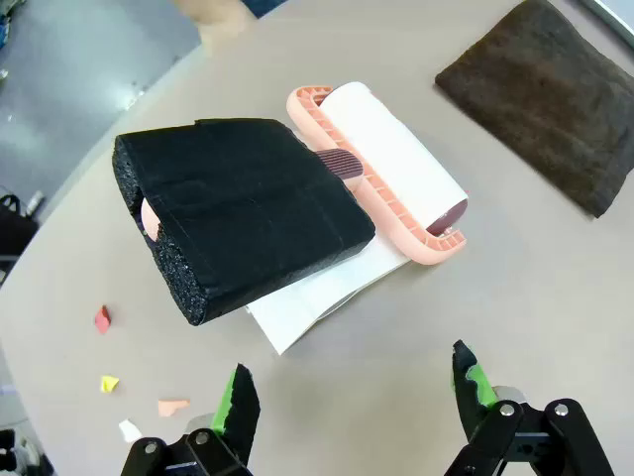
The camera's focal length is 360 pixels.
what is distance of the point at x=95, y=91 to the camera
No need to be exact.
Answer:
127 cm
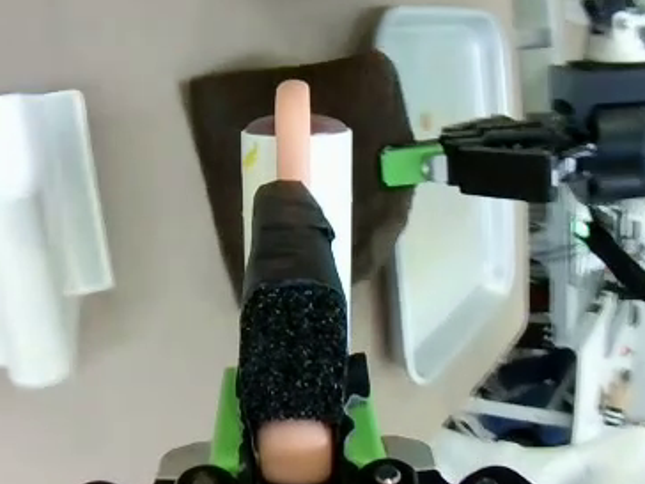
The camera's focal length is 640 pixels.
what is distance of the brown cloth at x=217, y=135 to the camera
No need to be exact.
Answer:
39 cm
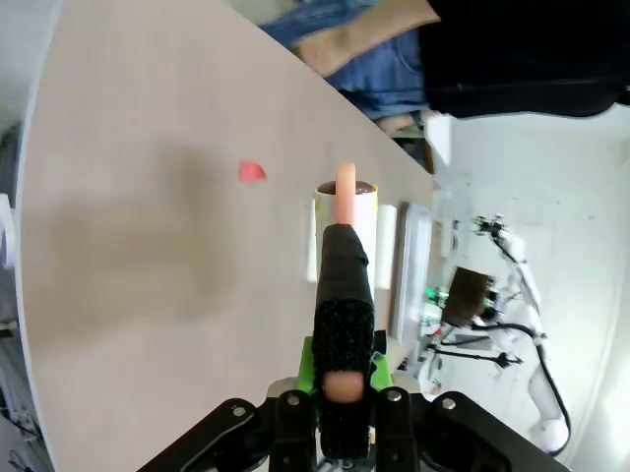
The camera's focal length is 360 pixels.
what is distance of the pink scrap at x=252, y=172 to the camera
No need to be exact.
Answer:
34 cm
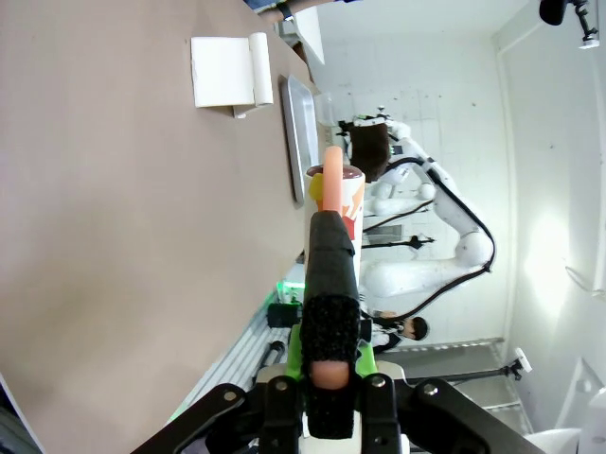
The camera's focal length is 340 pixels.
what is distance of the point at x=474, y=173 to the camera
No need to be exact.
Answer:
371 cm
